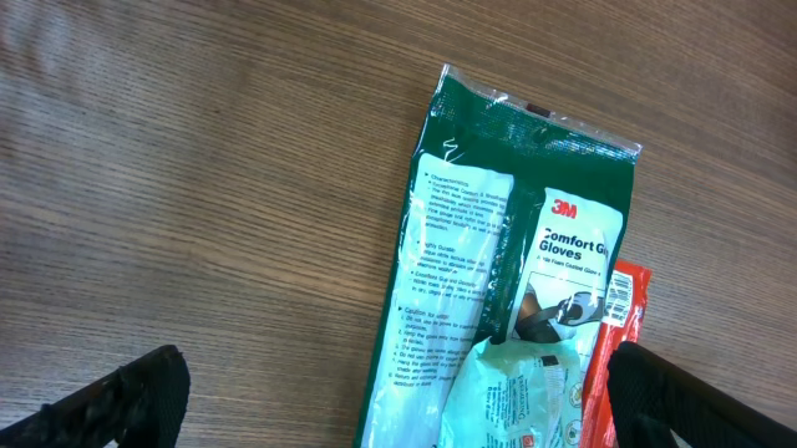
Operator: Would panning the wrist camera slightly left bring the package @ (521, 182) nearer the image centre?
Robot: no
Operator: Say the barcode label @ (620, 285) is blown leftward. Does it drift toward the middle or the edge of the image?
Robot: the middle
